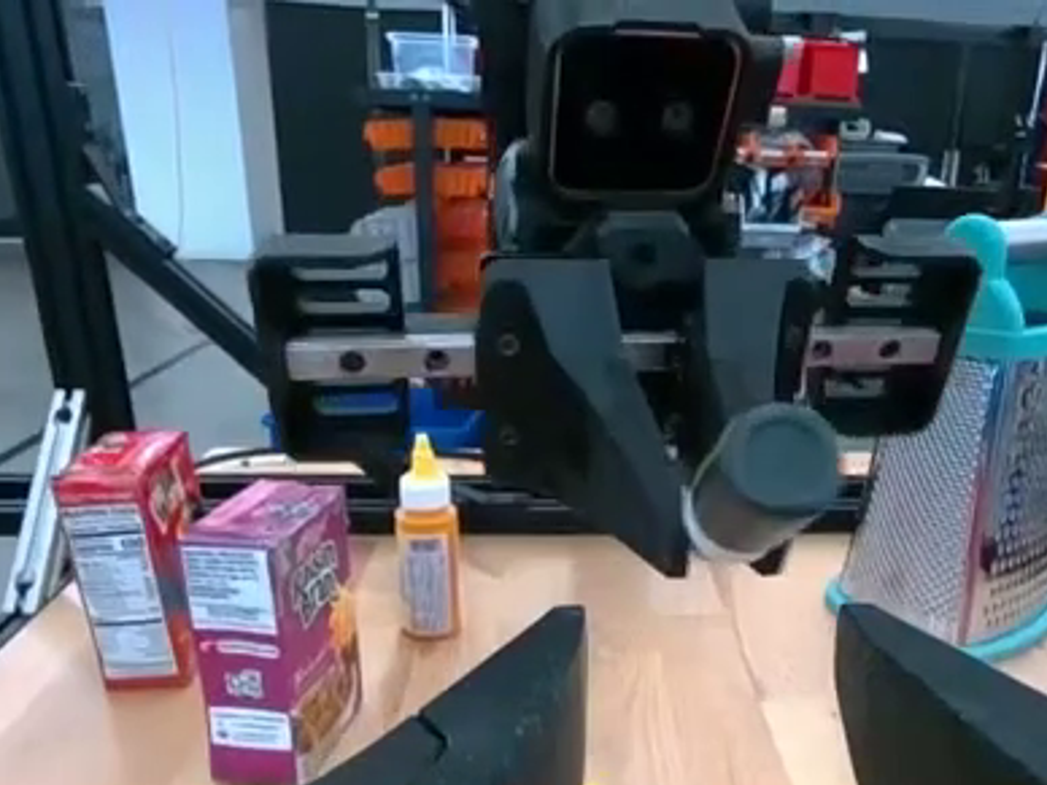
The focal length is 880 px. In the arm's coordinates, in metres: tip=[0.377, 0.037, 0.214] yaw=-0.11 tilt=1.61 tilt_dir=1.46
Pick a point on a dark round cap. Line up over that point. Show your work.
Dark round cap: at (767, 484)
Going straight down, the gripper lands: below the picture
Offset right in the picture ≈ 0.011 m
Offset up in the picture ≈ 0.023 m
Picture right, in the arm's axes = (cos(yaw), sin(yaw)) = (cos(-0.11), sin(-0.11)) = (0.994, -0.110)
Picture up, in the arm's axes = (-sin(yaw), cos(yaw)) = (0.110, 0.994)
Move = offset right × picture right + offset up × picture up = 0.011 × (0.994, -0.110) + 0.023 × (0.110, 0.994) = (0.013, 0.022) m
Goal = tip + move = (0.377, 0.037) + (0.013, 0.022) = (0.390, 0.059) m
Length of the move = √(0.013² + 0.022²) = 0.026 m
Lined up already (within 0.02 m)? 0.026 ≥ 0.02, so no
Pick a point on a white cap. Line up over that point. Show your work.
White cap: at (425, 486)
Going straight down, the gripper lands: below the picture
Offset right in the picture ≈ -0.120 m
Offset up in the picture ≈ 0.362 m
Picture right, in the arm's axes = (cos(yaw), sin(yaw)) = (cos(-0.11), sin(-0.11)) = (0.994, -0.110)
Picture up, in the arm's axes = (-sin(yaw), cos(yaw)) = (0.110, 0.994)
Move = offset right × picture right + offset up × picture up = -0.120 × (0.994, -0.110) + 0.362 × (0.110, 0.994) = (-0.079, 0.373) m
Goal = tip + move = (0.377, 0.037) + (-0.079, 0.373) = (0.298, 0.410) m
Length of the move = √((-0.079)² + 0.373²) = 0.381 m
Lined up already (within 0.02 m)? 0.381 ≥ 0.02, so no
